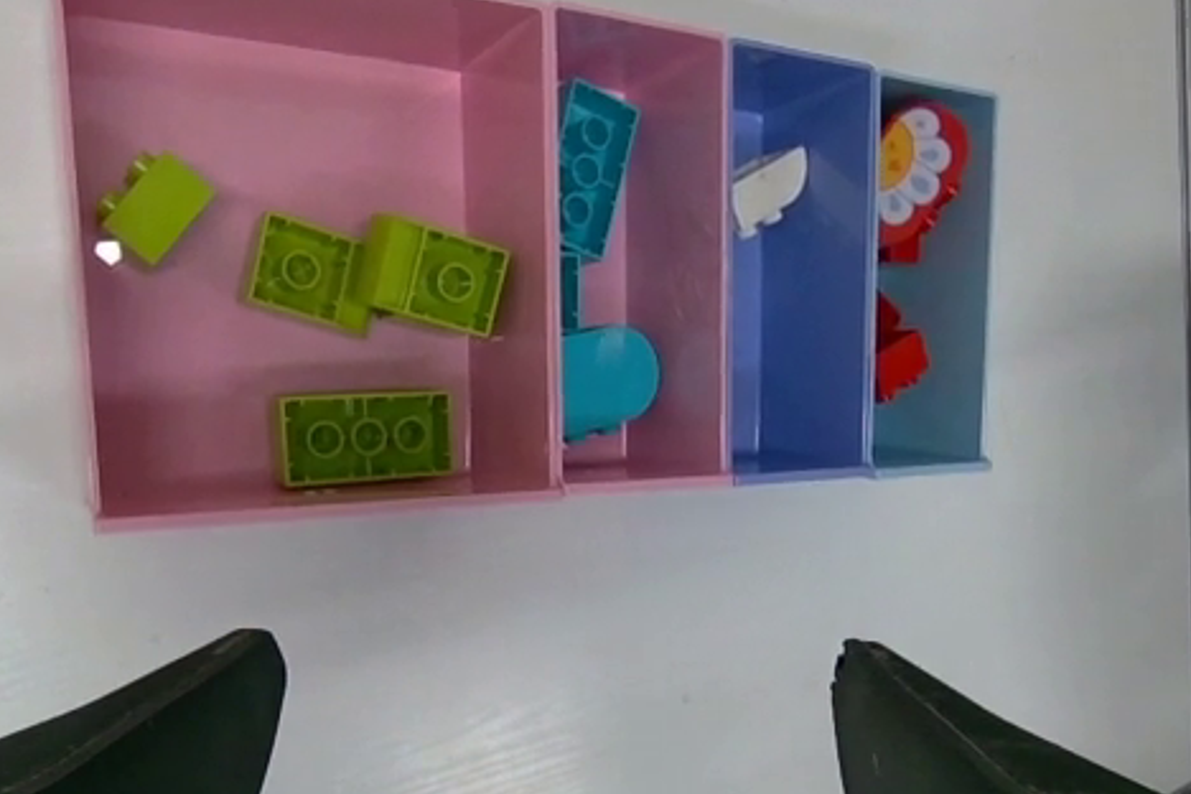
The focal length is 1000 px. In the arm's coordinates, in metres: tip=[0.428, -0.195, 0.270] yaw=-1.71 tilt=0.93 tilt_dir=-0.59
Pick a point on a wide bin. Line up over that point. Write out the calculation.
Wide bin: at (202, 477)
Spot straight below the gripper: (227, 547)
Offset right in the image ≈ -0.009 m
Offset up in the image ≈ 0.026 m
Image right, in the arm's axes = (cos(yaw), sin(yaw)) = (cos(-1.71), sin(-1.71)) = (-0.139, -0.990)
Image up, in the arm's axes = (-sin(yaw), cos(yaw)) = (0.990, -0.139)
Move = offset right × image right + offset up × image up = -0.009 × (-0.139, -0.990) + 0.026 × (0.990, -0.139) = (0.027, 0.005) m
New position = tip + move = (0.428, -0.195) + (0.027, 0.005) = (0.455, -0.190) m
Distance to move = √(0.027² + 0.005²) = 0.027 m
Lined up already (within 0.02 m)? 0.027 ≥ 0.02, so no
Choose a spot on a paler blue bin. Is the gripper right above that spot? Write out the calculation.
Paler blue bin: at (937, 433)
Spot straight below the gripper: (227, 547)
Offset right in the image ≈ 0.317 m
Offset up in the image ≈ 0.048 m
Image right, in the arm's axes = (cos(yaw), sin(yaw)) = (cos(-1.71), sin(-1.71)) = (-0.139, -0.990)
Image up, in the arm's axes = (-sin(yaw), cos(yaw)) = (0.990, -0.139)
Move = offset right × image right + offset up × image up = 0.317 × (-0.139, -0.990) + 0.048 × (0.990, -0.139) = (0.003, -0.321) m
New position = tip + move = (0.428, -0.195) + (0.003, -0.321) = (0.431, -0.516) m
Distance to move = √(0.003² + (-0.321)²) = 0.321 m
Lined up (within 0.02 m)? 0.321 ≥ 0.02, so no
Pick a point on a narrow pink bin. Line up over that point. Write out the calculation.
Narrow pink bin: at (683, 258)
Spot straight below the gripper: (227, 547)
Offset right in the image ≈ 0.166 m
Offset up in the image ≈ 0.113 m
Image right, in the arm's axes = (cos(yaw), sin(yaw)) = (cos(-1.71), sin(-1.71)) = (-0.139, -0.990)
Image up, in the arm's axes = (-sin(yaw), cos(yaw)) = (0.990, -0.139)
Move = offset right × image right + offset up × image up = 0.166 × (-0.139, -0.990) + 0.113 × (0.990, -0.139) = (0.089, -0.180) m
New position = tip + move = (0.428, -0.195) + (0.089, -0.180) = (0.517, -0.375) m
Distance to move = √(0.089² + (-0.180)²) = 0.201 m
Lined up already (within 0.02 m)? 0.201 ≥ 0.02, so no
